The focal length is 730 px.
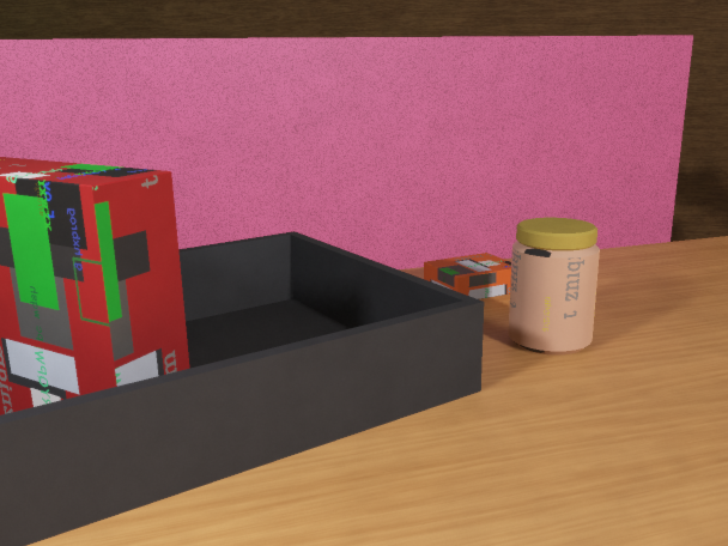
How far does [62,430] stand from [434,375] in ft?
0.862

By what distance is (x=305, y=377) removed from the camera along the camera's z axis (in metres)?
0.482

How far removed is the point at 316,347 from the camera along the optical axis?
0.481 m

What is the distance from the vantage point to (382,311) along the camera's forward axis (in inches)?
25.97

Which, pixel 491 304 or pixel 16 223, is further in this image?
pixel 491 304

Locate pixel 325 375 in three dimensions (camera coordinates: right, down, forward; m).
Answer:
(-0.026, 0.069, 0.490)

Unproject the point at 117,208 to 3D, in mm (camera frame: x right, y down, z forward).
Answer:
(-145, -38, 433)

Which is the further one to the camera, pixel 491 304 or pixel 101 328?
pixel 491 304

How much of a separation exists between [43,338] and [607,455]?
0.378 meters

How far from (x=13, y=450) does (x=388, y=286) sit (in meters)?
0.341

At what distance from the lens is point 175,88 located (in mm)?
1091

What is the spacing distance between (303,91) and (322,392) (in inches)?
29.66

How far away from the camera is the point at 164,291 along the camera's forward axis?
47.4cm

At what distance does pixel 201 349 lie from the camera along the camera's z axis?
0.667 meters

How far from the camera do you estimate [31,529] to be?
401 millimetres

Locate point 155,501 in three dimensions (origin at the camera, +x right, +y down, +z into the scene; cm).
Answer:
(-12.6, 13.8, 44.0)

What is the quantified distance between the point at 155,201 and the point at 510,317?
0.349 m

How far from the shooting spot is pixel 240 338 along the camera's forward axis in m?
0.692

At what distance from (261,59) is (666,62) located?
2.411 ft

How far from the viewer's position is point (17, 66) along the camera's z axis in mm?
1022
